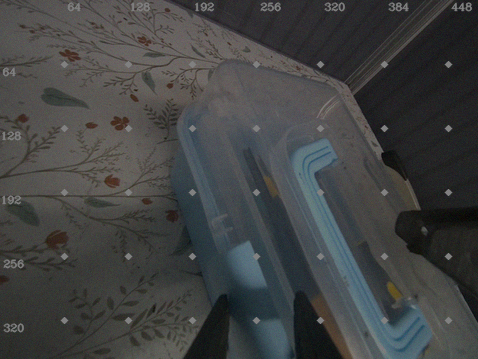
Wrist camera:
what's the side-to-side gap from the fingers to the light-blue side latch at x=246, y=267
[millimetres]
My estimate is 6mm left.
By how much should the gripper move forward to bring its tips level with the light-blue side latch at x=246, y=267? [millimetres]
7mm.
